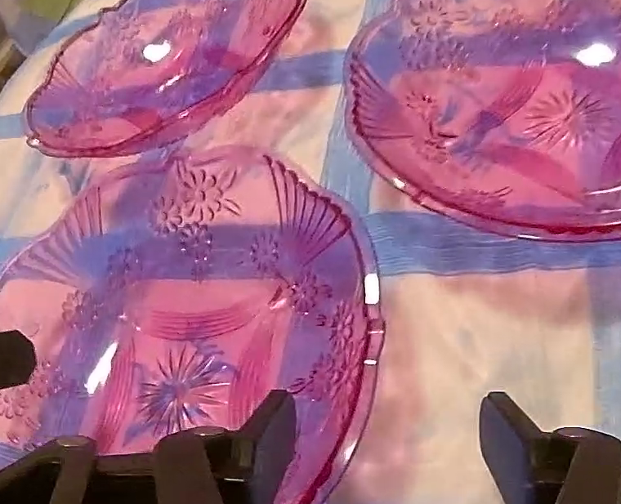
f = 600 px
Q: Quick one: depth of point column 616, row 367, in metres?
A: Roughly 0.177 m.
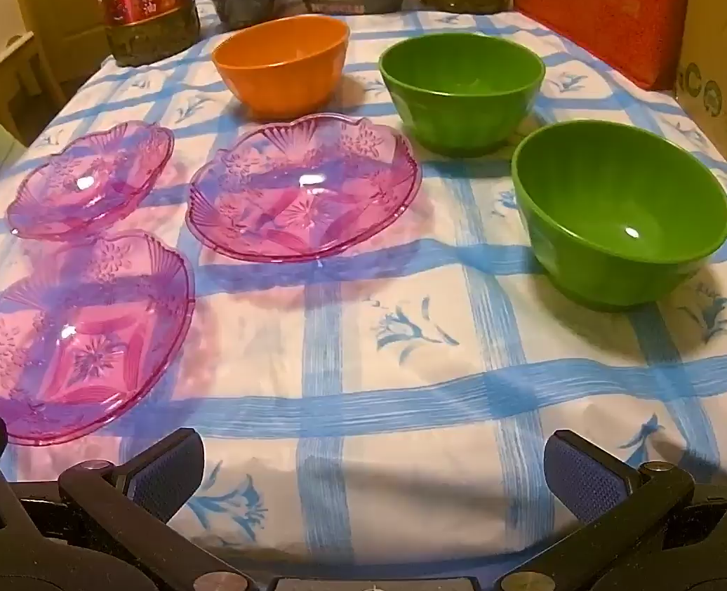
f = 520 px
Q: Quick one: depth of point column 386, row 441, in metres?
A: Roughly 0.280 m.
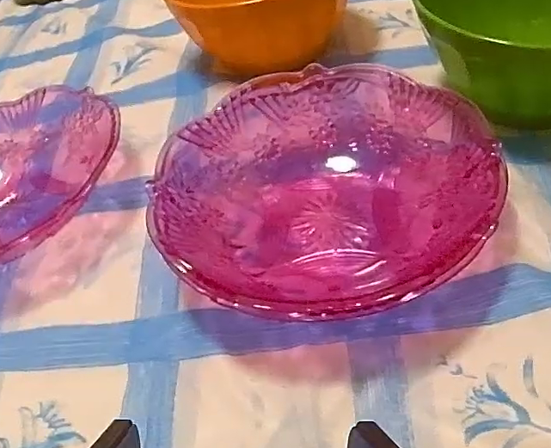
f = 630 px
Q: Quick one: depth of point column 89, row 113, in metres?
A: Roughly 0.432 m.
